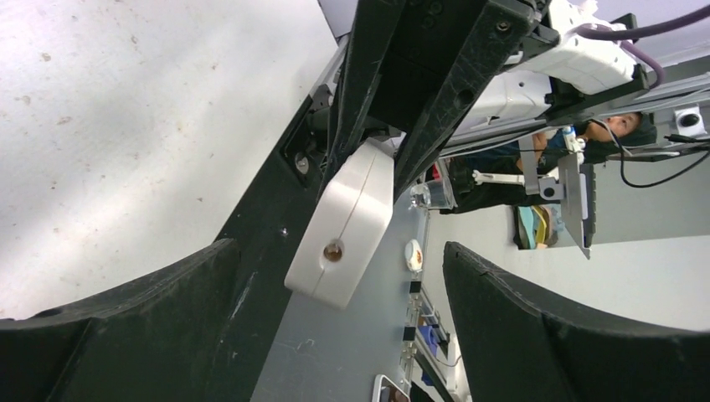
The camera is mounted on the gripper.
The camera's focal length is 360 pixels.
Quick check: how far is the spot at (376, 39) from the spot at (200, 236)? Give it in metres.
It comes to 0.263 metres.

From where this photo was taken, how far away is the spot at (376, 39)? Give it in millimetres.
That's 167 millimetres.

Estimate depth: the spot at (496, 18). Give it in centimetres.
That's 15.4 centimetres.

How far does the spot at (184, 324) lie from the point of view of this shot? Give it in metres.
I'd estimate 0.100 metres.

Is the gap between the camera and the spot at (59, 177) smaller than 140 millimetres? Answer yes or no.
No

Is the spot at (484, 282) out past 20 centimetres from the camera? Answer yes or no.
No

